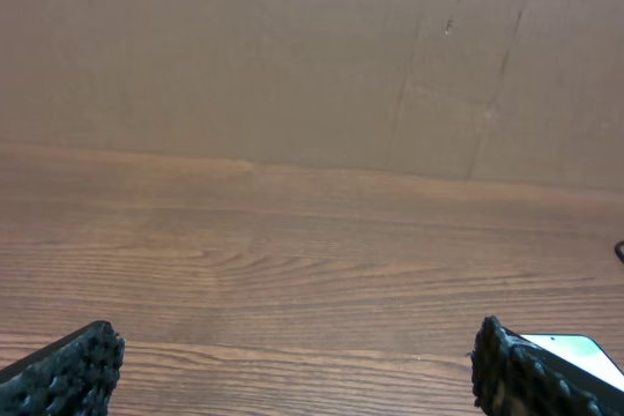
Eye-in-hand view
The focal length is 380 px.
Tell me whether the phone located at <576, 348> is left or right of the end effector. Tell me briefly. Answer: The phone located at <576, 348> lies to the gripper's right.
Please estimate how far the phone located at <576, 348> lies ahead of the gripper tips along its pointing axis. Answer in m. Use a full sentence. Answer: Only counting the approach direction, the phone located at <576, 348> is forward of the fingertip plane by 0.161 m.
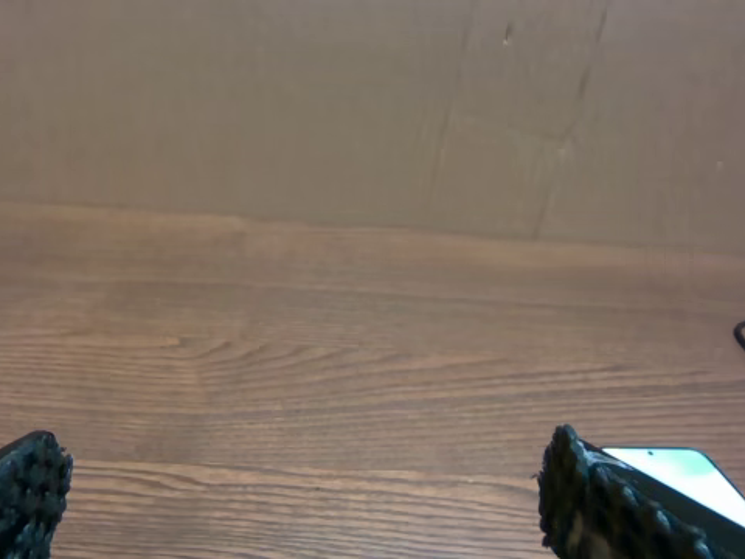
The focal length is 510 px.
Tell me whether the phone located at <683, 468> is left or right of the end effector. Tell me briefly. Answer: The phone located at <683, 468> lies to the gripper's right.
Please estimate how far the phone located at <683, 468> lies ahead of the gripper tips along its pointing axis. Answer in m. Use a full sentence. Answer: Only counting the approach direction, the phone located at <683, 468> is forward of the fingertip plane by 0.159 m.
